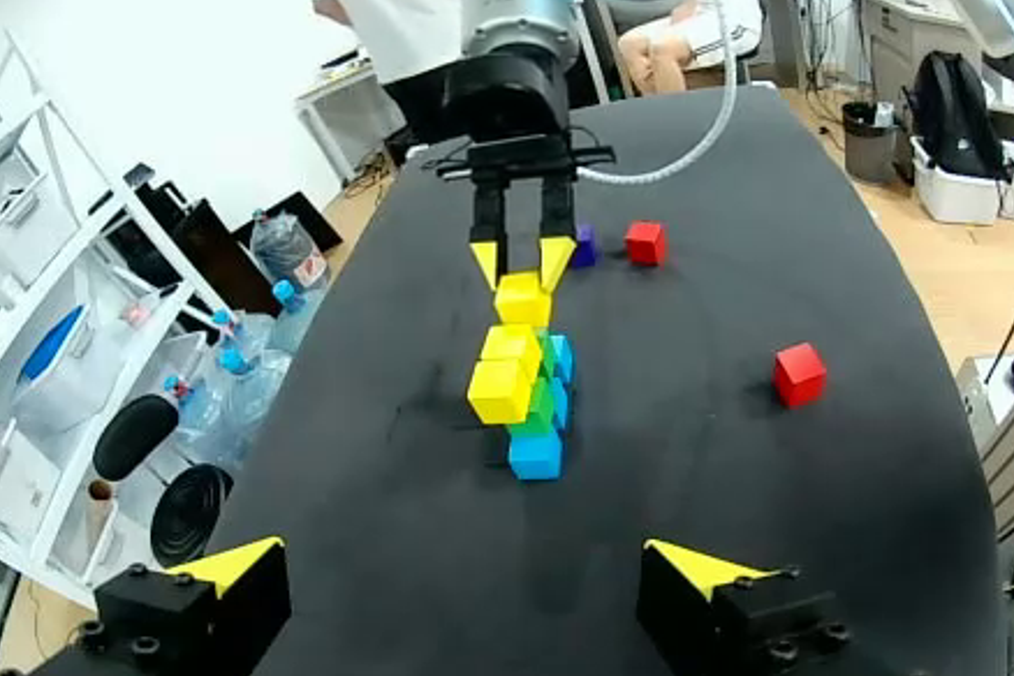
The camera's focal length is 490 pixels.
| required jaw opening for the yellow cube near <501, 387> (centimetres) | 3.8 |
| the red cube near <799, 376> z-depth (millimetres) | 279 |
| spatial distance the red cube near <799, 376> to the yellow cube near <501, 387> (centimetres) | 21.1 |
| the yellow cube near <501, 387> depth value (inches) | 12.0 |
